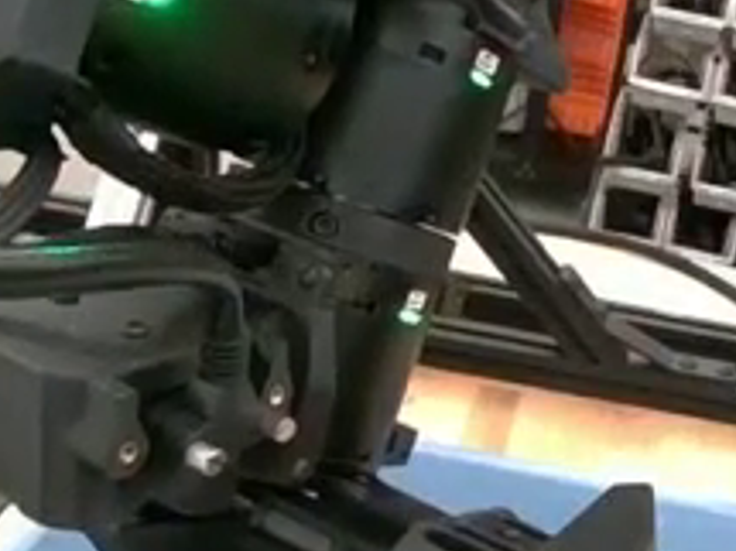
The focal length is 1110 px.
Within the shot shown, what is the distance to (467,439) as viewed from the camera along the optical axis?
21.11 inches

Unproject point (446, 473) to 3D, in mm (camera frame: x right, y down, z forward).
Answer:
(35, 87, 489)

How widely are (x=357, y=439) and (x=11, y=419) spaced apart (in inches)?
3.19

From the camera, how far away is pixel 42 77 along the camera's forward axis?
0.21 m

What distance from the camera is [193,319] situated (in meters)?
0.25

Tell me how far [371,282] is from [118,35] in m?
0.08

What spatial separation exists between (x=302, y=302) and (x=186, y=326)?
26 mm

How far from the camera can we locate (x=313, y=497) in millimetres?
281

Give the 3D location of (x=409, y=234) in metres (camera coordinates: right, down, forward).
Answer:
(0.010, -0.009, 0.264)

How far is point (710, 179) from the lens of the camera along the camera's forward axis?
2.17m

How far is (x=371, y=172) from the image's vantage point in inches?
10.24

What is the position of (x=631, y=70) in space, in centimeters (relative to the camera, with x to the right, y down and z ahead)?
(50.1, -39.6, 209.4)

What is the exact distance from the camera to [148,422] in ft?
0.78

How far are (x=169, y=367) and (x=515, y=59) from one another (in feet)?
0.35

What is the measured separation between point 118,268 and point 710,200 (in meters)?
2.05

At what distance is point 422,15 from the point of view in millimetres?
255

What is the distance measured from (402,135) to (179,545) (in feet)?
0.36

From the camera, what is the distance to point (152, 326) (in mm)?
248
